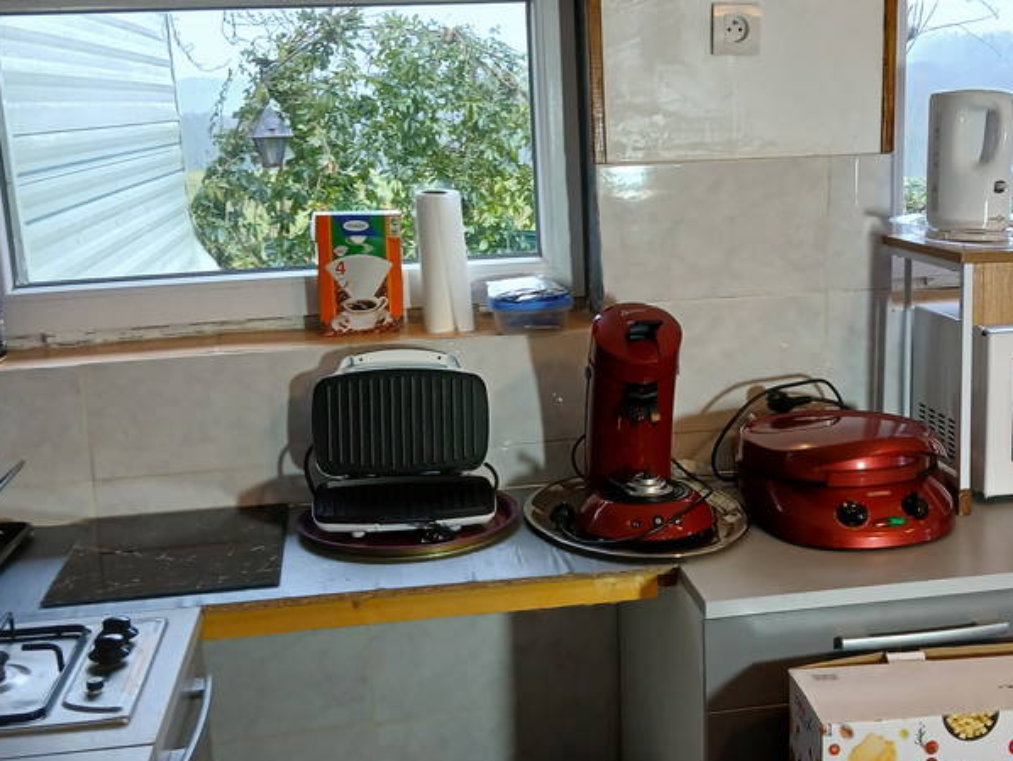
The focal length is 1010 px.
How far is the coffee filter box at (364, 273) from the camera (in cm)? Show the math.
Endpoints: (358, 211), (358, 333)
Physical span ~ 21.5 cm
Apparent span = 333 - 211 = 122 px
Depth = focal length * physical span / apparent span = 1010 * 21.5 / 122 = 178.0 cm
